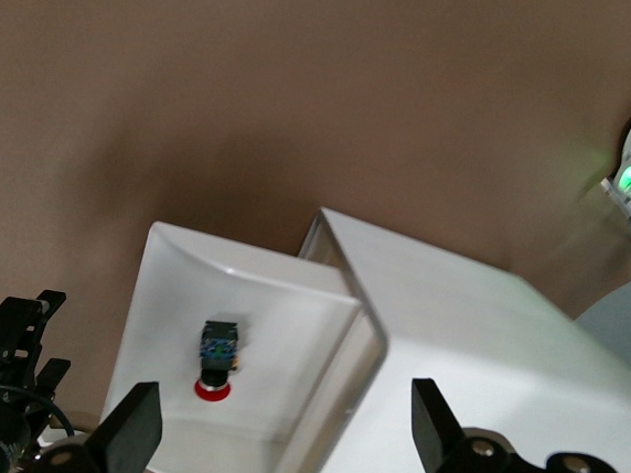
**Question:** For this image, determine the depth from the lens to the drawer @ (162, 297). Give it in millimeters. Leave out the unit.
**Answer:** 423

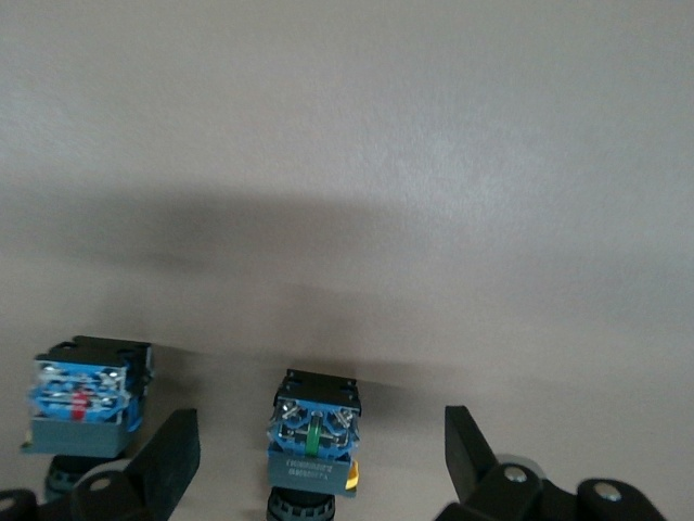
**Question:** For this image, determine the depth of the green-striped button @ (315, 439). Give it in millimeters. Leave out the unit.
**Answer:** 170

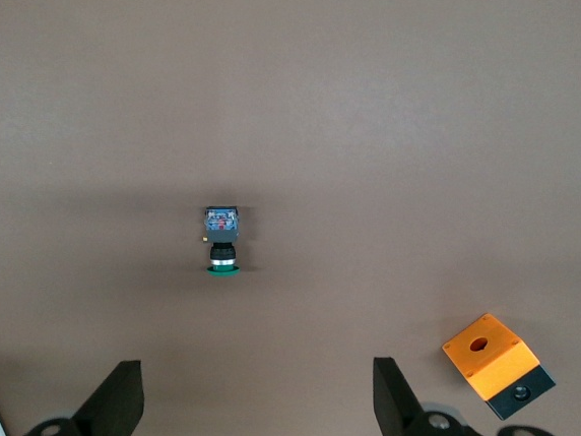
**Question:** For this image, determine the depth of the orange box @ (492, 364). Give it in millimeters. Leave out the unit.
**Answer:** 415

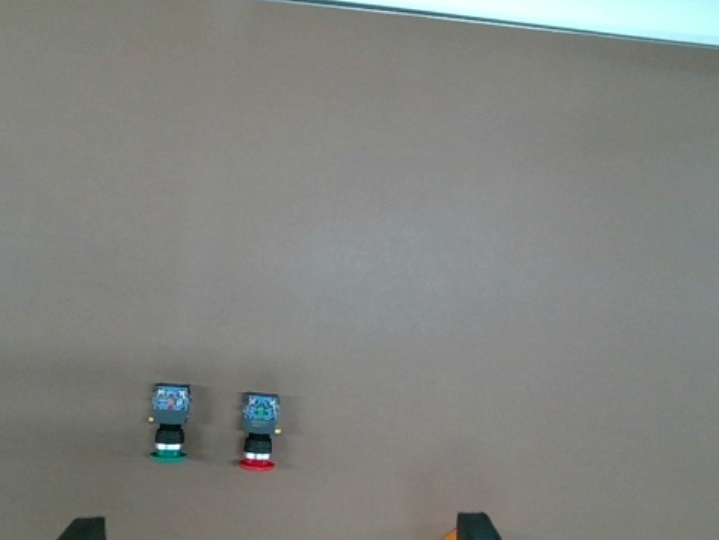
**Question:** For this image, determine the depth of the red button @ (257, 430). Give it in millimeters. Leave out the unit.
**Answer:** 591

